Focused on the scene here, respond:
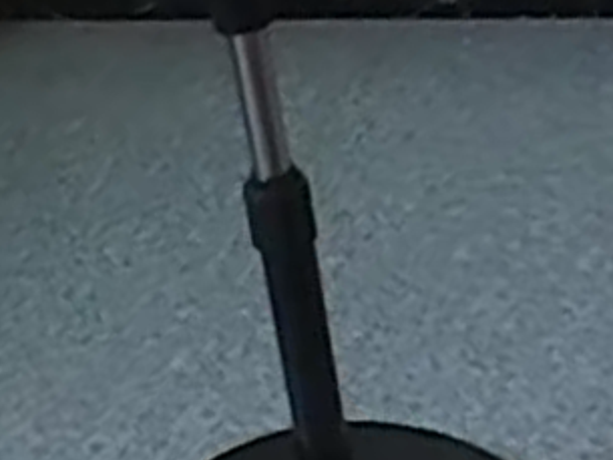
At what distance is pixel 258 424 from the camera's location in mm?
1241

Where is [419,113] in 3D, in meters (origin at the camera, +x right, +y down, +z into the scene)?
(0.130, -0.135, 1.608)

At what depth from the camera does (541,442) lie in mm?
1200

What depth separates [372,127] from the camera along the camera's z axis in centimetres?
158.6

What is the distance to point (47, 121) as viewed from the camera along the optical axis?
5.470 feet

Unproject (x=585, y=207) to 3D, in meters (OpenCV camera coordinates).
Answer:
(0.288, -0.024, 1.455)

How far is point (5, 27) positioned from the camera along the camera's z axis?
185.5cm

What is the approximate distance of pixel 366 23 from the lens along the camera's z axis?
1768 millimetres

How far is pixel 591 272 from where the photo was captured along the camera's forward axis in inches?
54.19

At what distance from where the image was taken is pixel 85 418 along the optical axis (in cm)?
126.2

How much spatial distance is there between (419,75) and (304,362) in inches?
30.95

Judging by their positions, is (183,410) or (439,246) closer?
(183,410)

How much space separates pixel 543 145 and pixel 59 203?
543 millimetres

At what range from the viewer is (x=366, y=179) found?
1510 millimetres

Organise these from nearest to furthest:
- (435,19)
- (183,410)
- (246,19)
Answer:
1. (246,19)
2. (183,410)
3. (435,19)

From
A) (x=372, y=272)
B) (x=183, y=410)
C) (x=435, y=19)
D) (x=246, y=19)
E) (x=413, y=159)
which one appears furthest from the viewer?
(x=435, y=19)

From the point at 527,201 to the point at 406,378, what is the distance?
0.971 feet

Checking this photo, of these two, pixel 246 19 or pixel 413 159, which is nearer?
pixel 246 19

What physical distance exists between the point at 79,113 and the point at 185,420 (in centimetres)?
54.6

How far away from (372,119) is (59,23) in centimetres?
50.1

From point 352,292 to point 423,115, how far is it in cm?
31.8

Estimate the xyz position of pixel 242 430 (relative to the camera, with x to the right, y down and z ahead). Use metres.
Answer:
(-0.058, 0.178, 1.239)

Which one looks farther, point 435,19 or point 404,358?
point 435,19
